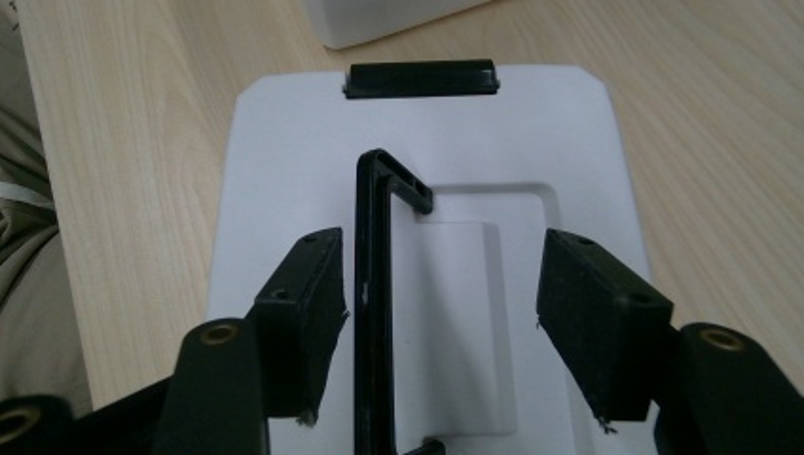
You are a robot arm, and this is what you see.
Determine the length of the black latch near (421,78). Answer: The true length of the black latch near (421,78), not its pixel size, is 68 millimeters.
